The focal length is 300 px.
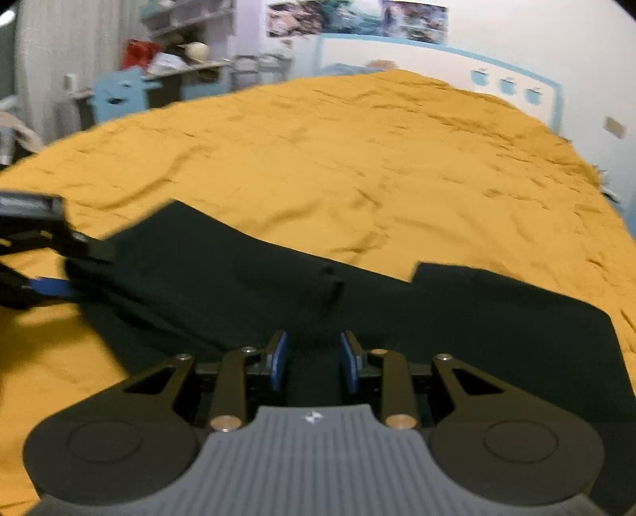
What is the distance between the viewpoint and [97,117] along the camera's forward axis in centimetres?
140.3

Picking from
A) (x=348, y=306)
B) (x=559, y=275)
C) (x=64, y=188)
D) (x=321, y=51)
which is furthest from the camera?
(x=321, y=51)

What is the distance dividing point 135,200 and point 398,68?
1821 mm

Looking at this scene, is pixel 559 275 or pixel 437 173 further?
pixel 437 173

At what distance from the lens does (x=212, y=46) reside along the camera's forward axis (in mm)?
1856

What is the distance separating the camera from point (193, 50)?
1.582 metres

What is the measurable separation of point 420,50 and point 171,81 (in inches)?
72.42

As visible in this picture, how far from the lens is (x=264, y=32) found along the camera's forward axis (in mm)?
1774

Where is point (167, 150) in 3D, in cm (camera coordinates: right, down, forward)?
(-33.1, -25.8, 57.6)

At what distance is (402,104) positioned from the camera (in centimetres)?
113.7

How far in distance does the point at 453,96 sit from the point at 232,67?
4.589 ft

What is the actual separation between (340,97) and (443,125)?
1.462ft

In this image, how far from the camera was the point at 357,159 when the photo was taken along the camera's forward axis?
1.924 feet

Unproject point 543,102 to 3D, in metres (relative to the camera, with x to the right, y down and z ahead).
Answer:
(1.392, -0.992, 1.201)

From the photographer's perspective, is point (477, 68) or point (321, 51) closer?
point (477, 68)

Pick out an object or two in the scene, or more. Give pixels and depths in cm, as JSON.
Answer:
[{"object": "yellow bedspread", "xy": [357, 167], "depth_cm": 54.1}, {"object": "headboard", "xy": [512, 89], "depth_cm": 127.3}, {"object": "shelf", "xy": [192, 22], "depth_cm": 174.5}]

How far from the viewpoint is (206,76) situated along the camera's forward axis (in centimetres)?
175.6

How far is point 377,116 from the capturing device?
3.297ft
